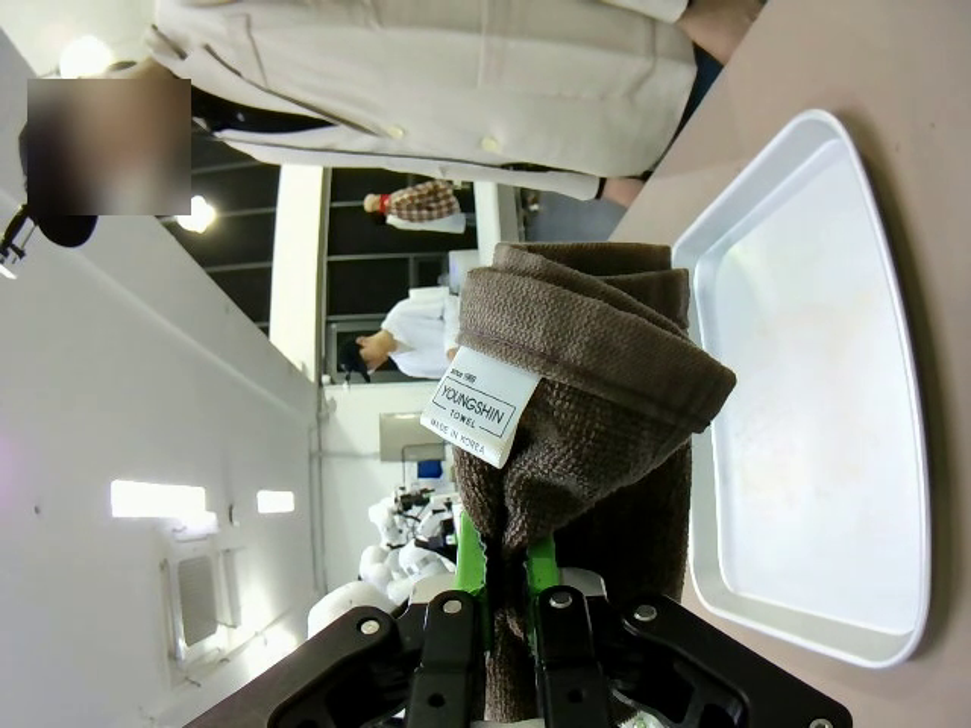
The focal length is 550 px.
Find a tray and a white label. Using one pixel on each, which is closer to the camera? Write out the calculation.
Tray: pixel (810, 530), depth ≈ 34.9 cm
White label: pixel (480, 398), depth ≈ 11.9 cm
Compare the depths: 11.9 < 34.9
Closer: white label
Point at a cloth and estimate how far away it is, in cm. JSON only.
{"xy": [595, 476], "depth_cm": 11.0}
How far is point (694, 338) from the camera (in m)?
0.532
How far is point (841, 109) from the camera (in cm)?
28.4
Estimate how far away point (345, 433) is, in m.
5.194
